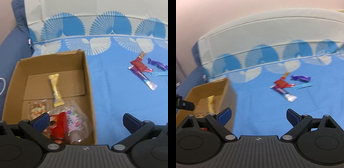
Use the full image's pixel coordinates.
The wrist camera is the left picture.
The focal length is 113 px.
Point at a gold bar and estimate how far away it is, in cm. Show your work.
Position in the image: (55, 90)
Opposite edges: (53, 74), (59, 106)
Apparent size = √((59 - 53)² + (106 - 74)²) = 33 px
Real size ≈ 11.9 cm
Depth = focal length · real size / apparent size = 113 · 11.9 / 33 = 40.7 cm
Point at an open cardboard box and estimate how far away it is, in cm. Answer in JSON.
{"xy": [88, 82], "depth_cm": 33.7}
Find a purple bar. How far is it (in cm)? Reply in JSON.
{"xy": [157, 63], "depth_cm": 49.4}
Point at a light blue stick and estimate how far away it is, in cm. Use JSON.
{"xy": [159, 73], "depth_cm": 48.1}
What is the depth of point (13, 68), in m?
0.395
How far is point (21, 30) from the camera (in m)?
0.521
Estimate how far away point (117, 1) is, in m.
0.479
